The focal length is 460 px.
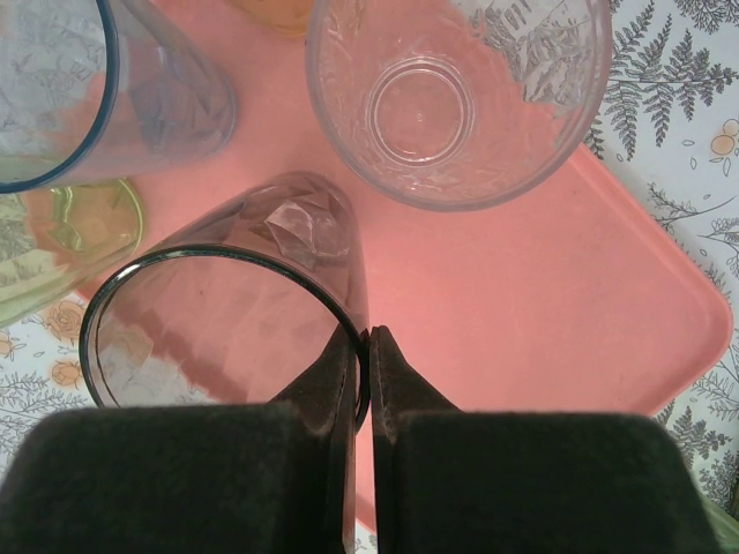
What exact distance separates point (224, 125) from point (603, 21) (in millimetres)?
185

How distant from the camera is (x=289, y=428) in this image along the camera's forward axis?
0.041 meters

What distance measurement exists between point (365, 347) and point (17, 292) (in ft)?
0.470

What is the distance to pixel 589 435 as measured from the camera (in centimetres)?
3.4

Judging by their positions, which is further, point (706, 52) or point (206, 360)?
point (706, 52)

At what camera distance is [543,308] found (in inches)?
11.12

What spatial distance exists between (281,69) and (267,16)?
1.07 inches

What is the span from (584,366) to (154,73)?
0.281 m

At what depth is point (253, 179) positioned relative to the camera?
10.61 inches

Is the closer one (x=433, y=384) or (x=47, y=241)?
(x=433, y=384)

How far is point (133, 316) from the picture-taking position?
0.146m

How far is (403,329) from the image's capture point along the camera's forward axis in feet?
0.946

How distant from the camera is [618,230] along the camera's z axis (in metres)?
0.270

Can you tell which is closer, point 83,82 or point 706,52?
point 83,82

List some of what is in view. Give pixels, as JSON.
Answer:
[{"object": "bluish glass", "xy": [104, 92]}, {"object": "green glass", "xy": [58, 231]}, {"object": "clear glass", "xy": [456, 92]}]

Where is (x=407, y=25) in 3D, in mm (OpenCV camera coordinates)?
(19, -137, 247)

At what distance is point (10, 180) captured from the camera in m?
0.137

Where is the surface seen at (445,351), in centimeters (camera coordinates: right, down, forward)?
(4.7, 4.9, 29.1)
